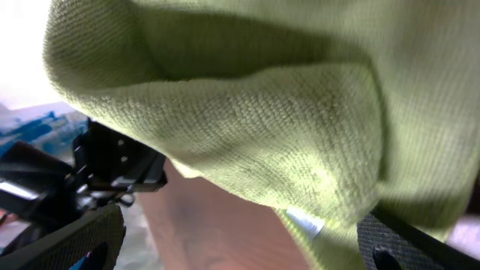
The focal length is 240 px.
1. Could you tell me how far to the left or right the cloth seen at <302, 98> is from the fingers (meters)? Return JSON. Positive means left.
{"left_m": -0.018}
